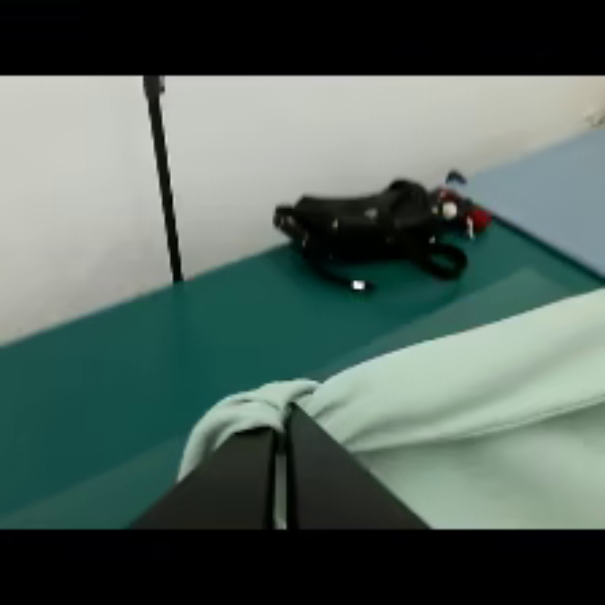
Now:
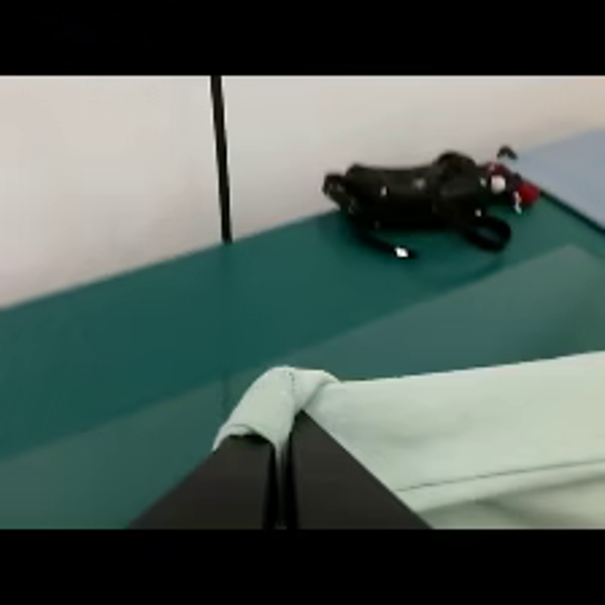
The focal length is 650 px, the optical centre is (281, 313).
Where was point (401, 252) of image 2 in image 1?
[357, 285]
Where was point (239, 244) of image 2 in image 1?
[191, 283]
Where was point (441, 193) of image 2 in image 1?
[394, 222]
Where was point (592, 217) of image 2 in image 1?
[544, 239]
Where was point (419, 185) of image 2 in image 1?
[372, 214]
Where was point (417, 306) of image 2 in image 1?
[377, 341]
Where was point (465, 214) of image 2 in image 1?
[419, 243]
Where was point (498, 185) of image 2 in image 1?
[449, 211]
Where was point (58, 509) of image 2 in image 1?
out of view
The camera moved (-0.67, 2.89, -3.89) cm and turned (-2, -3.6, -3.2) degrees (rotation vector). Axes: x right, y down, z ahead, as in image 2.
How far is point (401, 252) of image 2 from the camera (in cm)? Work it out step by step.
In image 1: (357, 285)
Lens distortion: small
With the camera's turn undone = (357, 285) rotated by (2, 3.6, 3.2) degrees = (401, 267)
Parallax in y = 267 - 252 = 15 px
Pixels from centre = 267 - 313 = -46 px
Depth = (focal length * move down - pixels from centre * move ahead) / parallax = (650 * 2.89 - (-46) * (-3.89)) / 15 = (1878.5 - 178.94) / 15 = 1699.56 / 15 = 113.3 cm
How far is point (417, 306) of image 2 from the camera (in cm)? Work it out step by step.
In image 1: (377, 341)
Lens distortion: small
With the camera's turn undone = (377, 341) rotated by (2, 3.6, 3.2) degrees = (418, 325)
Parallax in y = 325 - 306 = 19 px
Pixels from centre = 325 - 313 = 12 px
Depth = (focal length * move down - pixels from centre * move ahead) / parallax = (650 * 2.89 - 12 * (-3.89)) / 19 = (1878.5 - (-46.68)) / 19 = 1925.18 / 19 = 101.3 cm
